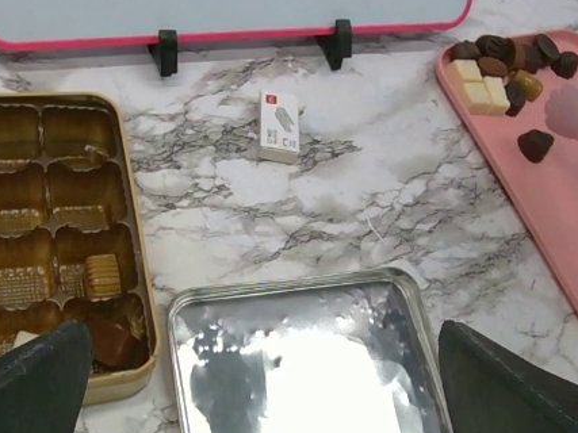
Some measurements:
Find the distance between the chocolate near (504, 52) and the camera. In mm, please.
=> 577 millimeters
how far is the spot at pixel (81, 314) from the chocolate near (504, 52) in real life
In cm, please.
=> 46.2 centimeters
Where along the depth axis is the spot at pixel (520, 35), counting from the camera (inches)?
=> 24.2 inches
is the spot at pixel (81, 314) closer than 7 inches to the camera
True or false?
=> false
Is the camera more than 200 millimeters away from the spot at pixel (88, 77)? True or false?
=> true
